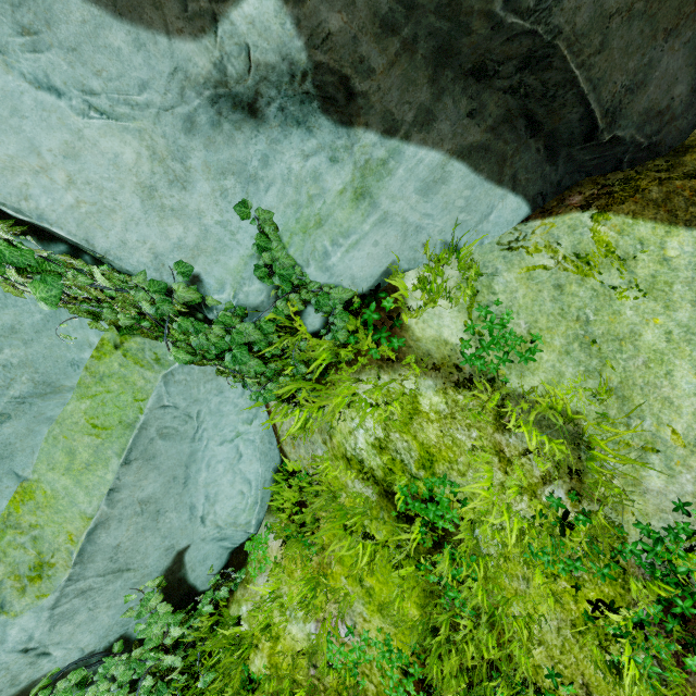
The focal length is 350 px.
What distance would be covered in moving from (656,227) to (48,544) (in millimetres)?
5548

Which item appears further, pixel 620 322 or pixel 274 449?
pixel 274 449

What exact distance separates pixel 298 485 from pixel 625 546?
2.95 metres

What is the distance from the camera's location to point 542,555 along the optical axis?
2742mm

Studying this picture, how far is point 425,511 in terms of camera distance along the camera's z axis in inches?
124

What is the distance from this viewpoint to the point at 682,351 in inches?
94.7

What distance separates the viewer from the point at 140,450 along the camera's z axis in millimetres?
3314

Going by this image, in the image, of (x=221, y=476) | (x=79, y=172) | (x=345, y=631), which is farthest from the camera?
(x=221, y=476)

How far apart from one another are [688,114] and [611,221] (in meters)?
0.87

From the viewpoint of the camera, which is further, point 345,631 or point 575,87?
point 345,631

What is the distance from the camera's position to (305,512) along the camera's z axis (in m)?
3.88

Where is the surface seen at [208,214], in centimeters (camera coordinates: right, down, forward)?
(-103, -98, 257)

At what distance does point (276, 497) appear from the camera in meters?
4.10

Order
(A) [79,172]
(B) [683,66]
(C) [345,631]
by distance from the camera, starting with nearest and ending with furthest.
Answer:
(A) [79,172], (B) [683,66], (C) [345,631]

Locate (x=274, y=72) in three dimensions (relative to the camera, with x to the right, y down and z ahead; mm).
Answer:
(-442, -1660, 2096)

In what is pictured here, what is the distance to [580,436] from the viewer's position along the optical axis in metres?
2.62

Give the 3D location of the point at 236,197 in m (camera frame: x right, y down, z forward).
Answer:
(-0.84, -1.13, 2.62)

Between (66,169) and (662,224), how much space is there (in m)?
4.01

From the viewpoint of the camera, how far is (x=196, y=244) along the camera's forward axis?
261 cm

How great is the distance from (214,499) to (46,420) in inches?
73.0

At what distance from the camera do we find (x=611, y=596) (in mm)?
2494

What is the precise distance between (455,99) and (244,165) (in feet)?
5.01

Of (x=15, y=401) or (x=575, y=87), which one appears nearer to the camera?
(x=575, y=87)
